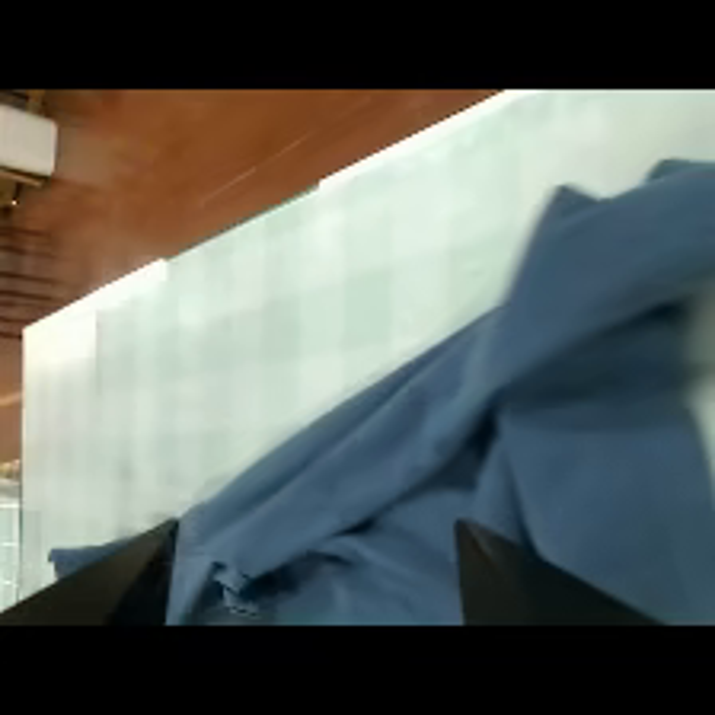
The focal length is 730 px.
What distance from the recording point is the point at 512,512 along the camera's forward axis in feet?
1.04

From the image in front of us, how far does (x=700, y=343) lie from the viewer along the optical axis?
0.27m

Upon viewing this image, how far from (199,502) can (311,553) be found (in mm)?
147

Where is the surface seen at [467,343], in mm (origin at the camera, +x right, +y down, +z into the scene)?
(74, -26, 346)

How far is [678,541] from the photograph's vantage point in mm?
265

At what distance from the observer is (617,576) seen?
276 millimetres

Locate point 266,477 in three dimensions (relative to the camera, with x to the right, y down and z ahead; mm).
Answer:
(-27, 48, 442)

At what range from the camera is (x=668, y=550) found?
267 mm

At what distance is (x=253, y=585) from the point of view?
449 millimetres

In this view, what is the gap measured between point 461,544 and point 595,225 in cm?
16.2

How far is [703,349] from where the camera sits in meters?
0.27

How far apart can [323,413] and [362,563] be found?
91 millimetres

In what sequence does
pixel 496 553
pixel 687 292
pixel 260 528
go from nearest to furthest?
pixel 496 553 → pixel 687 292 → pixel 260 528

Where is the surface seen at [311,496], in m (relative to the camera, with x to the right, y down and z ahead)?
(0.000, 0.055, 0.408)

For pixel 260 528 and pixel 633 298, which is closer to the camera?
pixel 633 298

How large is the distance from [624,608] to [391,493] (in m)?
0.23

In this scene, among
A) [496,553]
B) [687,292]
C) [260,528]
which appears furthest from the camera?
[260,528]

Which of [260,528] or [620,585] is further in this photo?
[260,528]

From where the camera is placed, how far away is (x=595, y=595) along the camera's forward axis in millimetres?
144

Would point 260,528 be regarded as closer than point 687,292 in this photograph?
No

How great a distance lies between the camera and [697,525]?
263 millimetres

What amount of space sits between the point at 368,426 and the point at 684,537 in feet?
0.53

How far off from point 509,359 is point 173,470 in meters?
0.34
